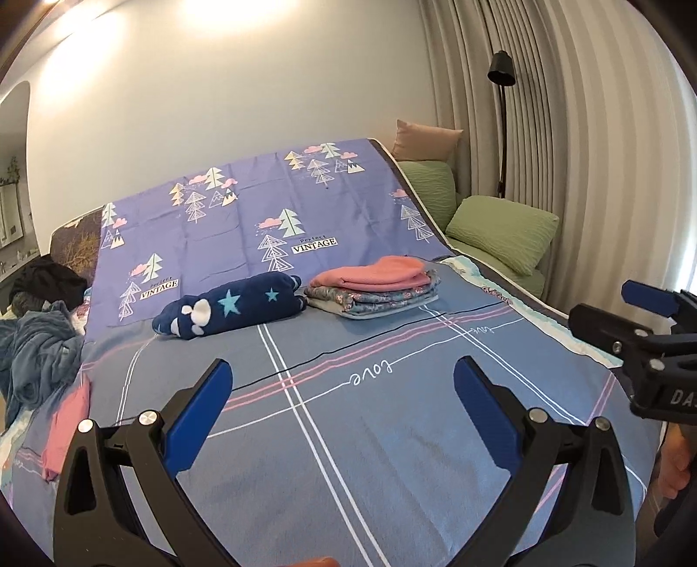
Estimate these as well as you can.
pixel <214, 300> vs pixel <492, 281> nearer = pixel <214, 300>
true distance pixel <509, 303> to pixel <359, 261> = 515 mm
pixel <338, 375> / the blue plaid bed sheet located at <349, 436> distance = 108 mm
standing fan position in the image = not in this picture
